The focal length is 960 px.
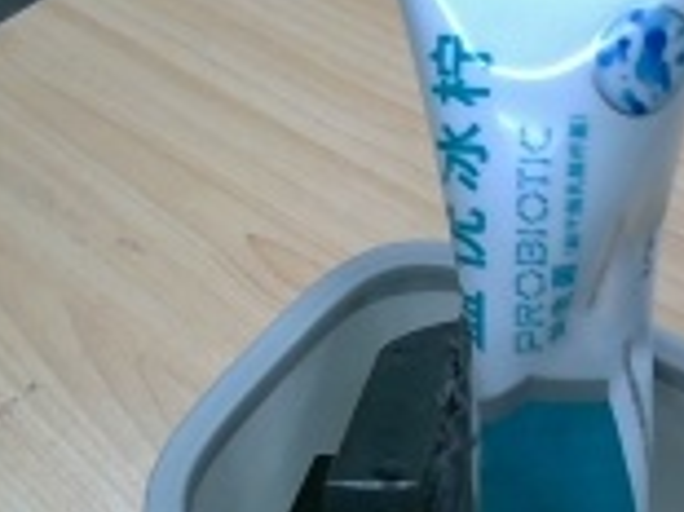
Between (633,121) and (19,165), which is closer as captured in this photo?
(633,121)

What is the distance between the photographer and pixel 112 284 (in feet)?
1.07

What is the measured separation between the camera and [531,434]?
11.8 centimetres

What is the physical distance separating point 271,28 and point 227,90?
0.04 meters

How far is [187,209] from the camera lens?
0.34 m

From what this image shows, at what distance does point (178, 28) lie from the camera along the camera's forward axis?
410mm

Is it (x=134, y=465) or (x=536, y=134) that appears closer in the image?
(x=536, y=134)

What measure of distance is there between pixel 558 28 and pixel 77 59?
1.122 ft

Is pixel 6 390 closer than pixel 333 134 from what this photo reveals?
Yes

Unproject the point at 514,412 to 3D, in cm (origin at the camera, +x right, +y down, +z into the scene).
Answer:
(2.1, 1.9, 11.5)

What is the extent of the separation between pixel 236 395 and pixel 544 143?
0.232 ft

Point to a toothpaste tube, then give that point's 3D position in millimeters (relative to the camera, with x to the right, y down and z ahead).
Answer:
(562,359), at (25, 12, 107)

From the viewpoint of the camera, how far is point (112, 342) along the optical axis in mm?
311

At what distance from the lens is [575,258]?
105 millimetres

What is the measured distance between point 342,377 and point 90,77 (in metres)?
0.25

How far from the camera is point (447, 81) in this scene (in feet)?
0.31

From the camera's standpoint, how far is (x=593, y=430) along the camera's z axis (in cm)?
11.6

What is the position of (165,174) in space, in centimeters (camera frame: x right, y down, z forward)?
(-5.9, -2.8, 35.7)

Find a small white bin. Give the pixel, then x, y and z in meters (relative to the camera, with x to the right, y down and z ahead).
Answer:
(271,390), at (-0.011, 0.023, 0.165)
